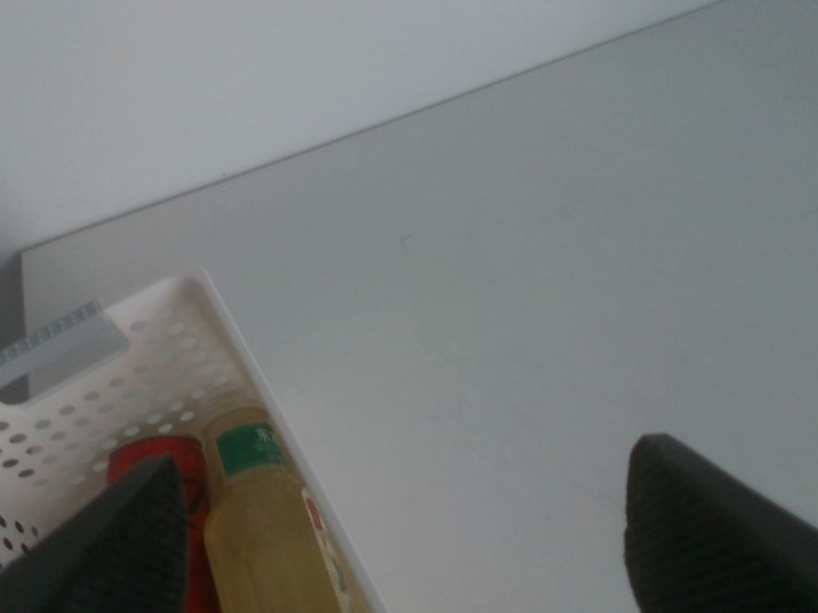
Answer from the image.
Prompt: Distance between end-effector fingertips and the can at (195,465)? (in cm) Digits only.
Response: 34.9

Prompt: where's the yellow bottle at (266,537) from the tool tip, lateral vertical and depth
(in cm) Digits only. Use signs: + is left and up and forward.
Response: 6.4, -17.9, 22.6

